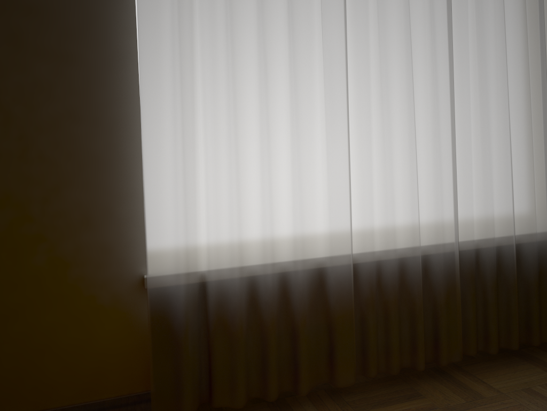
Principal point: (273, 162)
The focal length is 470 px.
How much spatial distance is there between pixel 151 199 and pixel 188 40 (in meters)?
0.52

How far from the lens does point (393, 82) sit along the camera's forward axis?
1.75m

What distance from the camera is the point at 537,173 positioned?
6.36 feet

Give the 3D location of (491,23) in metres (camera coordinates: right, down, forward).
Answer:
(0.87, -0.56, 1.89)

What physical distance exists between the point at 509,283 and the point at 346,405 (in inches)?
32.4

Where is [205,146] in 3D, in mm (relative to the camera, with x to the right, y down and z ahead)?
(-220, -54, 1539)

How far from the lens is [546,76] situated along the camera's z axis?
1.93 m

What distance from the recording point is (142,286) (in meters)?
1.55

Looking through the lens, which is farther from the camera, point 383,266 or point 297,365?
point 383,266

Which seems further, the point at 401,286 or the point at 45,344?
the point at 401,286

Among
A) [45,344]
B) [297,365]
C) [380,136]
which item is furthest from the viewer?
[380,136]

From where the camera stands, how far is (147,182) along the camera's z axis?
1.48 metres

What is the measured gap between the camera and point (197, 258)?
154cm

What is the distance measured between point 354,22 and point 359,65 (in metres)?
0.15

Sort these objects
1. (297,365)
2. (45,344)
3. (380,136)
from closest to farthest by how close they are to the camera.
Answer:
(45,344) < (297,365) < (380,136)

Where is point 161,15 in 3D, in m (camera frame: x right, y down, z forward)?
(-0.36, -0.47, 1.49)

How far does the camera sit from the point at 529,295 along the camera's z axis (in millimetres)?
1919

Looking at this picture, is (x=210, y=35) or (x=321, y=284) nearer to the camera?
(x=210, y=35)

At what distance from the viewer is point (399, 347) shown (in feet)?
5.69

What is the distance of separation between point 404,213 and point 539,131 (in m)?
0.70

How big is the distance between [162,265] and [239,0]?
2.95 ft

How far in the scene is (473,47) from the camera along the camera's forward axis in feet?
6.13

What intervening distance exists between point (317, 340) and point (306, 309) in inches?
5.7
